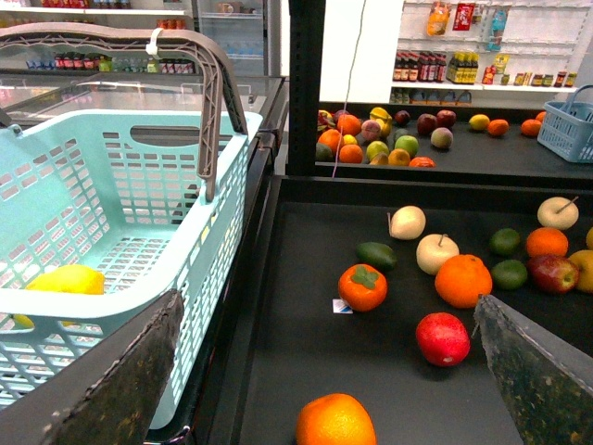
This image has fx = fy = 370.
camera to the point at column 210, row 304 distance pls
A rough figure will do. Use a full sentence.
By my estimate, the point at column 210, row 304 is 40 centimetres from the camera.
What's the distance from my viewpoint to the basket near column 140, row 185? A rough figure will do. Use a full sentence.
From where the picture was taken, the basket near column 140, row 185 is about 55 centimetres away.
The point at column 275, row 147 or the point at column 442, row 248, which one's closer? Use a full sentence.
When the point at column 442, row 248 and the point at column 275, row 147 are compared by distance to the camera, the closer is the point at column 442, row 248.
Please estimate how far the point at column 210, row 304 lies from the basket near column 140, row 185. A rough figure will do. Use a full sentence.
distance from the point at column 210, row 304 to the basket near column 140, row 185 is roughly 25 centimetres
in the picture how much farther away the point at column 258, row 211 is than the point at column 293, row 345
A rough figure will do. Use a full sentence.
Relative to the point at column 293, row 345, the point at column 258, row 211 is further back by 17 centimetres.
